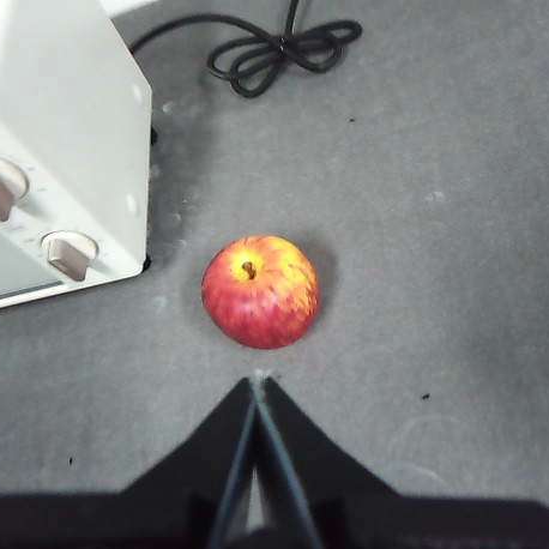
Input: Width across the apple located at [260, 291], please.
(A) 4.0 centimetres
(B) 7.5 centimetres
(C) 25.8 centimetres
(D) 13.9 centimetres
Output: (B)
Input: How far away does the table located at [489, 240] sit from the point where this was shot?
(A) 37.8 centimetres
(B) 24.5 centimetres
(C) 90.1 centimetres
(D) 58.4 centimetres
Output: (A)
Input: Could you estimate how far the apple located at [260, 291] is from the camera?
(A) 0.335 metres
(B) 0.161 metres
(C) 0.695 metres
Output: (A)
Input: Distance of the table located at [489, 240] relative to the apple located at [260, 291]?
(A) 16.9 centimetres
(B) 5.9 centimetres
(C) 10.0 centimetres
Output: (A)
